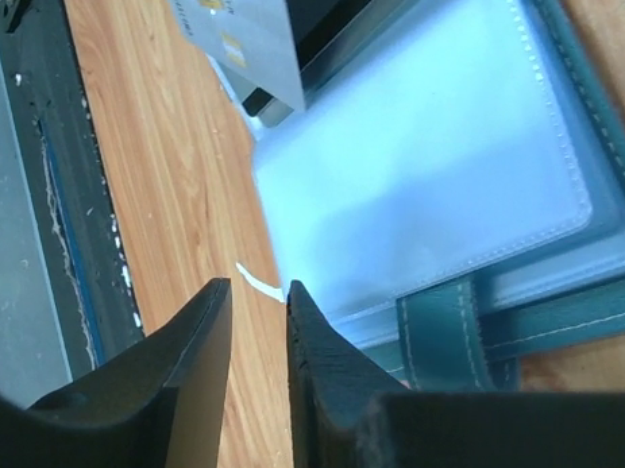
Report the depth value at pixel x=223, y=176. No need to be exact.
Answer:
around 215mm
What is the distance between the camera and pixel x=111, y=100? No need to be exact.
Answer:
around 279mm
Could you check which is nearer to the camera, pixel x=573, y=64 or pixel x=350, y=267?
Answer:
pixel x=573, y=64
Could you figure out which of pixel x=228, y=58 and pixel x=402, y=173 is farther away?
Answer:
pixel x=228, y=58
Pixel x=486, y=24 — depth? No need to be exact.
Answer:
around 116mm
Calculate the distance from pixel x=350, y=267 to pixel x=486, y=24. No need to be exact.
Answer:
around 67mm
